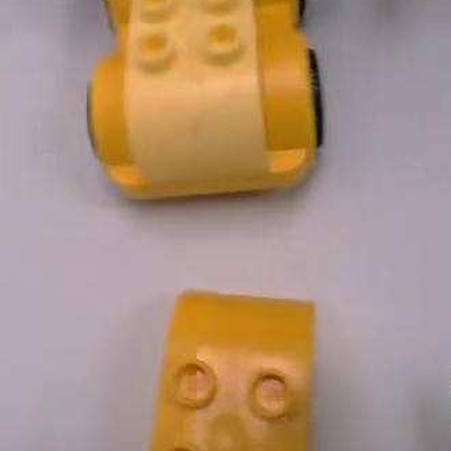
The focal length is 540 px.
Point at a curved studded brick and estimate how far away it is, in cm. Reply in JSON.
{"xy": [228, 417], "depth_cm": 10.6}
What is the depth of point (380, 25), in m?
0.168
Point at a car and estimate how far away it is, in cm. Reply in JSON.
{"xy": [195, 69], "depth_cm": 12.4}
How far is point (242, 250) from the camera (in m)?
0.145
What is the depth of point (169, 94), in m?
0.124
